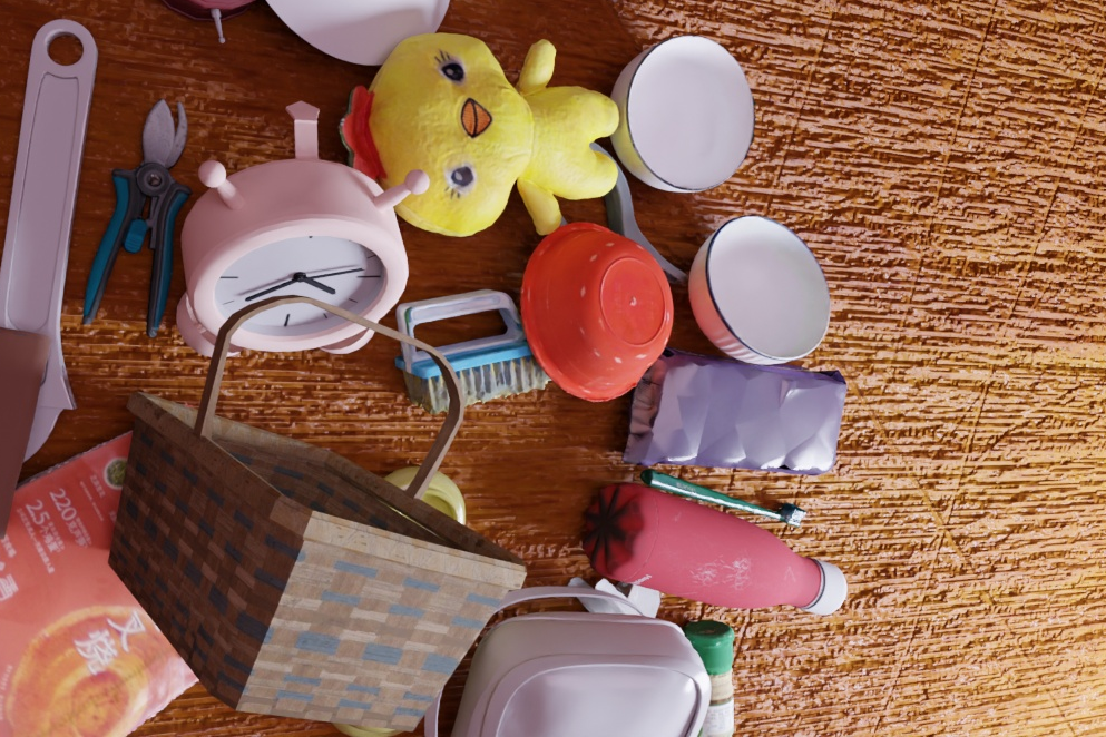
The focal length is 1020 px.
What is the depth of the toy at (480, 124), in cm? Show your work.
Edges: (340, 124), (619, 124)
True size across the line of sight ≈ 18.8 cm
Size in the image = 619 − 340 = 279 px
Depth = focal length × true size ÷ size in the image = 1020 × 18.8 ÷ 279 = 68.7 cm
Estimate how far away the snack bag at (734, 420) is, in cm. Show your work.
Edges: (631, 404), (839, 432)
True size across the line of sight ≈ 16.7 cm
Size in the image = √((839 − 631)² + (432 − 404)²) = 210 px
Depth = focal length × true size ÷ size in the image = 1020 × 16.7 ÷ 210 = 81.1 cm
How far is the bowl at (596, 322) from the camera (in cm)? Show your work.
Edges: (594, 223), (594, 401)
True size across the line of sight ≈ 12.6 cm
Size in the image = 401 − 223 = 178 px
Depth = focal length × true size ÷ size in the image = 1020 × 12.6 ÷ 178 = 72.2 cm
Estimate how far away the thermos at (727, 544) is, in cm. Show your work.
Edges: (582, 521), (846, 589)
True size across the line of sight ≈ 21.6 cm
Size in the image = √((846 − 582)² + (589 − 521)²) = 273 px
Depth = focal length × true size ÷ size in the image = 1020 × 21.6 ÷ 273 = 80.7 cm
